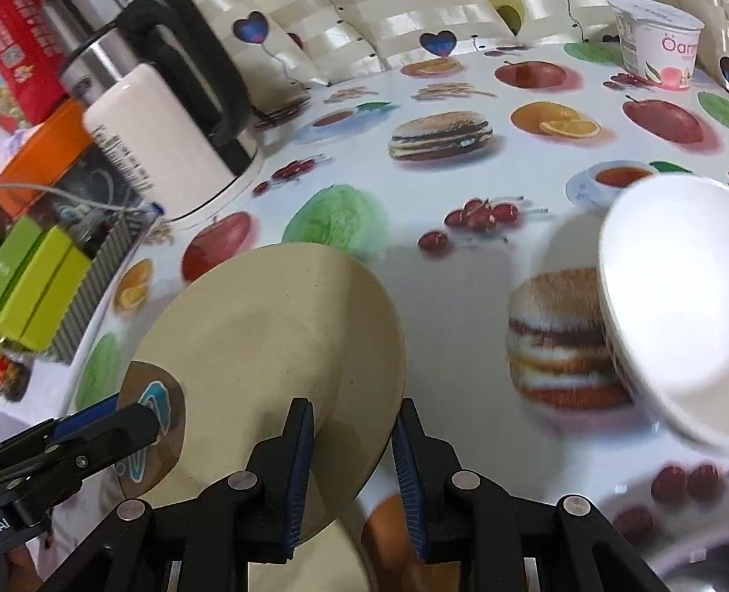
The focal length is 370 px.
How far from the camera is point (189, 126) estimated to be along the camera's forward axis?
0.30 m

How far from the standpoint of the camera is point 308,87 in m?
0.47

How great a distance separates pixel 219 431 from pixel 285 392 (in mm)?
37

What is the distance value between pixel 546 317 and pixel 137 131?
1.193ft

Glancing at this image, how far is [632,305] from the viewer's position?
3.80 inches

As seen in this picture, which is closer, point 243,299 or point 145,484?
point 145,484

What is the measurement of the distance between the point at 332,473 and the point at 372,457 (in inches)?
0.60

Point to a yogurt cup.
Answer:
(660,43)

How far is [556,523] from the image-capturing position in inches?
2.42

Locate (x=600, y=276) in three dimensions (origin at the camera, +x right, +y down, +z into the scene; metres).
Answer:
(0.077, -0.007, 0.103)

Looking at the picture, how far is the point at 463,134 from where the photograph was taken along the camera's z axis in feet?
0.96

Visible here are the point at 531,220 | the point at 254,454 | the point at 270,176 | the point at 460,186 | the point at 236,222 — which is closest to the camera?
the point at 254,454

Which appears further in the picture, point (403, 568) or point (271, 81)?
point (271, 81)

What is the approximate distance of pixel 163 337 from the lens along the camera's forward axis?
0.18 meters

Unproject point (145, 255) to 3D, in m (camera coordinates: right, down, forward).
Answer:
(-0.256, -0.051, 0.379)

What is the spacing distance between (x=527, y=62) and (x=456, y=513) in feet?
1.52

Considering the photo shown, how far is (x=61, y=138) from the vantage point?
34.0 cm

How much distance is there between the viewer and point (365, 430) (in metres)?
0.11
